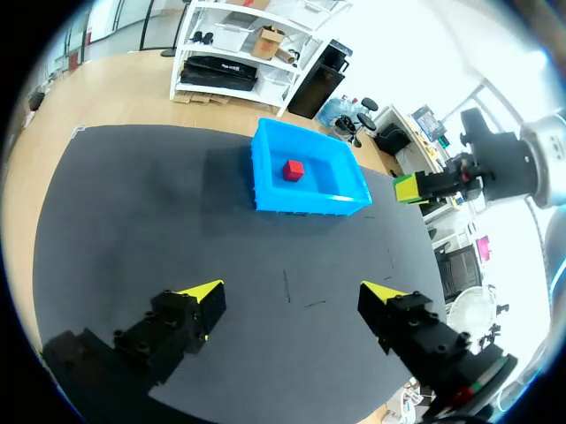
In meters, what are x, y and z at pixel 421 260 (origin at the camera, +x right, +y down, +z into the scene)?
(0.442, 0.150, 0.510)

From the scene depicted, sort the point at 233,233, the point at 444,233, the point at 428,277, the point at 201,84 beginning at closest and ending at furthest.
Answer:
the point at 233,233 → the point at 428,277 → the point at 201,84 → the point at 444,233

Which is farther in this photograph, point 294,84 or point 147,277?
point 294,84

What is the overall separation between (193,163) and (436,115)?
2.99 metres

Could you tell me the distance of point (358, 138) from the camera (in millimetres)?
2341

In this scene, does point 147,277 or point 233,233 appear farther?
point 233,233

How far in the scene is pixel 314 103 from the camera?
1766 millimetres

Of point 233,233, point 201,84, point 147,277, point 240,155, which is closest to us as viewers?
point 147,277

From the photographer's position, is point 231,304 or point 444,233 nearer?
point 231,304

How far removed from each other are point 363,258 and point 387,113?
2692 mm

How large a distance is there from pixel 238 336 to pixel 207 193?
22.1cm

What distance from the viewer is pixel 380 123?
7.640ft

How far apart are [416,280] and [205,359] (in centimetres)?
56.4

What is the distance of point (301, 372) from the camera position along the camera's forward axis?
21.3 centimetres

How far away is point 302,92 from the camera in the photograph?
160.3 centimetres

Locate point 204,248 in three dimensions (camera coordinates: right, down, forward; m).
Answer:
(-0.122, 0.046, 0.240)

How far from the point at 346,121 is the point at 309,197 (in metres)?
1.96

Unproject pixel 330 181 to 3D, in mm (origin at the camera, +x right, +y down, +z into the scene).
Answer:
(91, -81, 424)

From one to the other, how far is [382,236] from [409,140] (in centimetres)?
278.2

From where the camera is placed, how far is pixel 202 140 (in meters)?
0.32

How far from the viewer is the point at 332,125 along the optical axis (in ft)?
6.25

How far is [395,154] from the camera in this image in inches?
103.58

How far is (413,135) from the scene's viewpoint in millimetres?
1814
